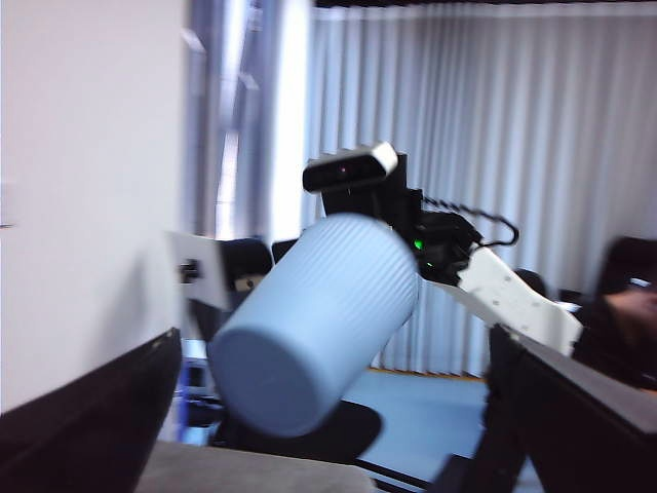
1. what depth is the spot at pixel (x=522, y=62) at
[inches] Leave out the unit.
110.5
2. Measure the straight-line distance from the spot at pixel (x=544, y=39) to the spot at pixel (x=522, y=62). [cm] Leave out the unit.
17.0
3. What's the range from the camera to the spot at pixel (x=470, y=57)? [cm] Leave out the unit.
288.1
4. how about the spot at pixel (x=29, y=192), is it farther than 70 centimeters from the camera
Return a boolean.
true
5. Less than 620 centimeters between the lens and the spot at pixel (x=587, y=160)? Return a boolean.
true
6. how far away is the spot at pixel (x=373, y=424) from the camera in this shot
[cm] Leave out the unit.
183.9
